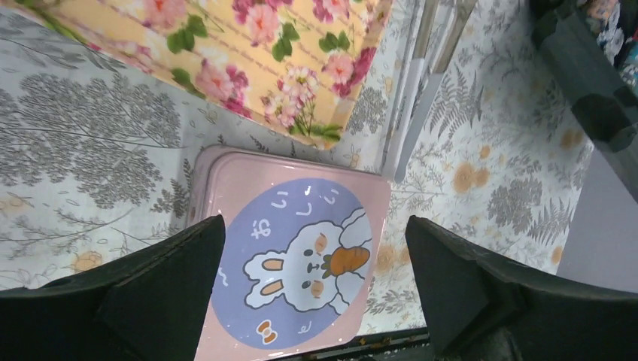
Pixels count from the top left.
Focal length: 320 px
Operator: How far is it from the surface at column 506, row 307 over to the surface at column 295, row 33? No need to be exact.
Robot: 12 inches
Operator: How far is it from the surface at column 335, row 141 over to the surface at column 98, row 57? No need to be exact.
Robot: 8 inches
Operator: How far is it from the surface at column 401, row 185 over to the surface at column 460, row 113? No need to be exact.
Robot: 5 inches
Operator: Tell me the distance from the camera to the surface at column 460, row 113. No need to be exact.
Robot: 17 inches
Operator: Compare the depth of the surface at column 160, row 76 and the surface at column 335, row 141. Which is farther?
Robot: The surface at column 335, row 141
